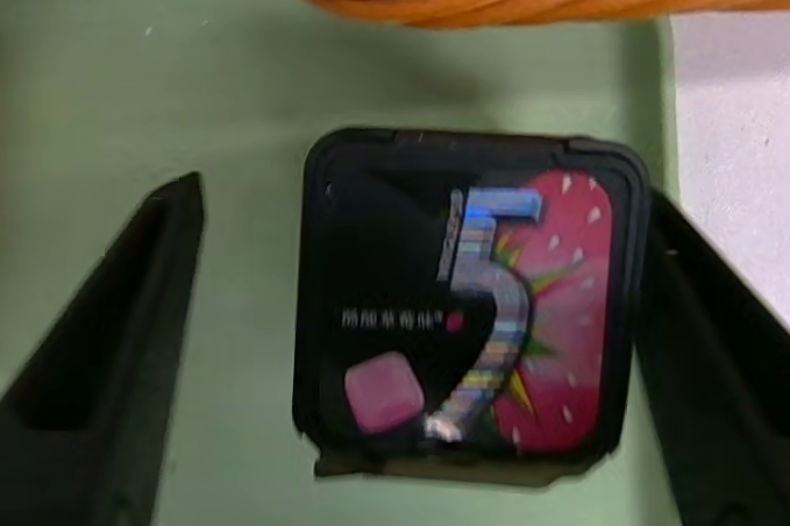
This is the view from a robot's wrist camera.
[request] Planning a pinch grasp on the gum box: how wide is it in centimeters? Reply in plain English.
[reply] The gum box measures 4.1 cm across.
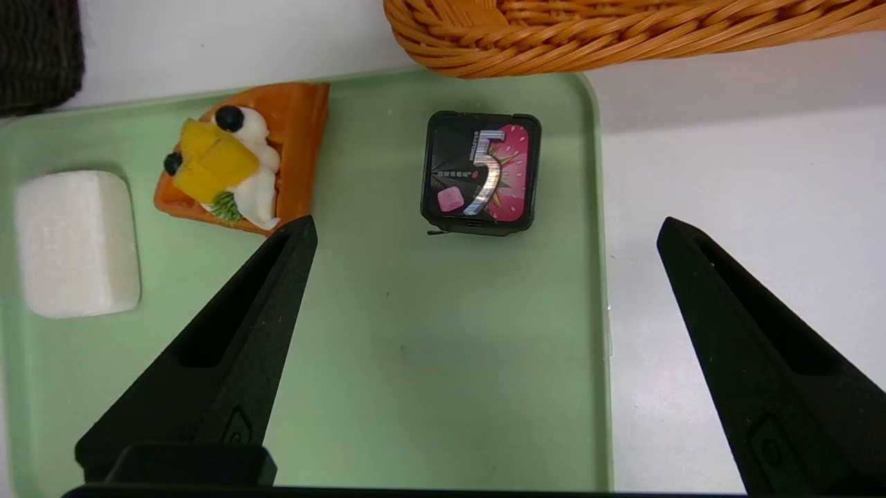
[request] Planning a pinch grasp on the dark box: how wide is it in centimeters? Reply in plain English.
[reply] The dark box measures 4.2 cm across.
